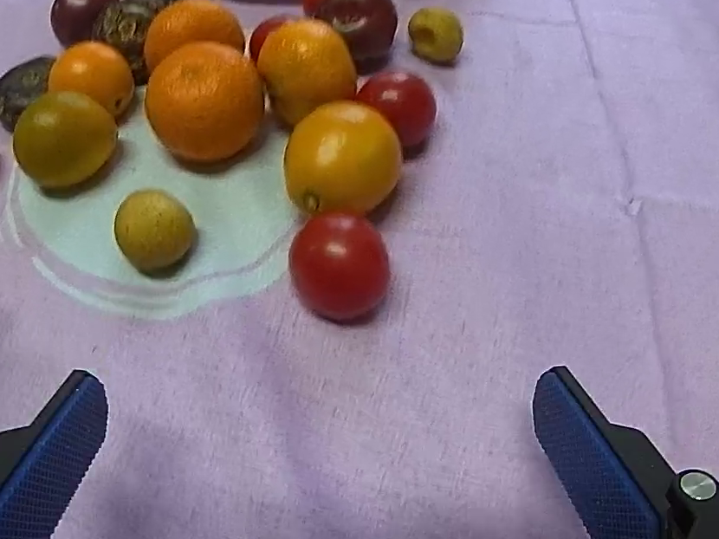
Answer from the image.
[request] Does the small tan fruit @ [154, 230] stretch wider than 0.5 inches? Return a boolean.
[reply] true
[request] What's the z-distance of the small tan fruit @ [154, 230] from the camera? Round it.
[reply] 6 inches
